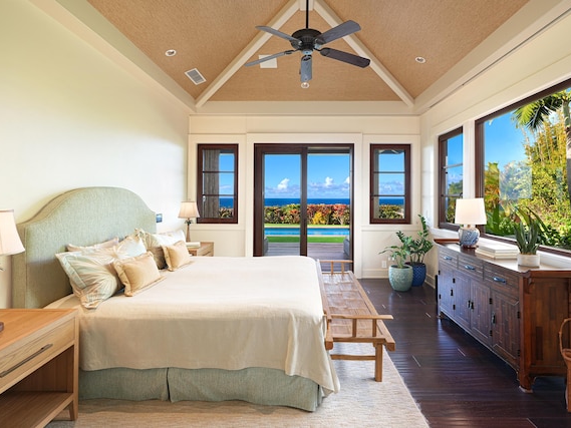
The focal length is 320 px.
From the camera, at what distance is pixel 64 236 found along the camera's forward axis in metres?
2.60

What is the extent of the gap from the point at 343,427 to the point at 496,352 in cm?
152

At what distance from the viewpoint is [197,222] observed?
5.76 meters

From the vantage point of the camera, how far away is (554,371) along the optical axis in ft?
7.34

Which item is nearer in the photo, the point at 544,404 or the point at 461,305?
the point at 544,404

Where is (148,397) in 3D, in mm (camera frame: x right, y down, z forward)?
(-917, 1229, 2191)

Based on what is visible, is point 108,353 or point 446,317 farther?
point 446,317

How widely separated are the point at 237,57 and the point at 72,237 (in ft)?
11.0

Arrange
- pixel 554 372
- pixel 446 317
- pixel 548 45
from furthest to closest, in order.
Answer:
pixel 446 317 > pixel 548 45 > pixel 554 372

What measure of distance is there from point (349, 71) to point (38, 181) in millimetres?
4291

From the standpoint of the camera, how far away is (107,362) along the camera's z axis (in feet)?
6.98

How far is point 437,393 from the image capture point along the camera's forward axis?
2288 mm

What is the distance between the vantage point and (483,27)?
3.17 meters

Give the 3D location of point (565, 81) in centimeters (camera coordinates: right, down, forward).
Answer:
(233, -110, 262)

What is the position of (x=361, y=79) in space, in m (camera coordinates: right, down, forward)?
(1.22, -2.15, 5.13)

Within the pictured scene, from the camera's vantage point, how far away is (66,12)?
2621 millimetres

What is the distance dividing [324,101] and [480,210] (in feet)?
10.5

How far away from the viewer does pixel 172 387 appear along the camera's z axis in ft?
7.12

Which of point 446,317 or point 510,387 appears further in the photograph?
point 446,317

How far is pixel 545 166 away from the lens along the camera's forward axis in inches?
115

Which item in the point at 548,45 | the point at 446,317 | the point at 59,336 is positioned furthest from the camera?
the point at 446,317

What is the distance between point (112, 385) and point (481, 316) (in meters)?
2.95

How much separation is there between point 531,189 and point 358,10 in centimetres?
278
